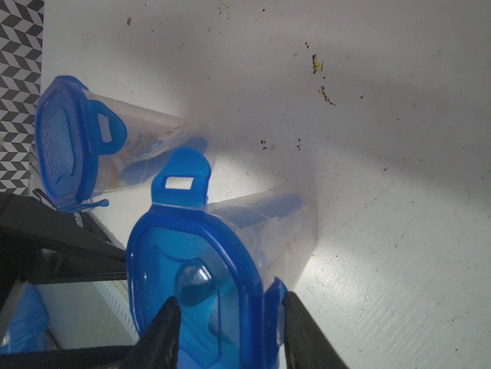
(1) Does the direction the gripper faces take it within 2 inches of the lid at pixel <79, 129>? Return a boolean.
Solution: false
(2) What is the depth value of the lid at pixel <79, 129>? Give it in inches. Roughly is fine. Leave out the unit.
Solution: 5
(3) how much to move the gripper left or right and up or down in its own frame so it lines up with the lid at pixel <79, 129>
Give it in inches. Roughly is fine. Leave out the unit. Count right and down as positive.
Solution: [-4, -2]
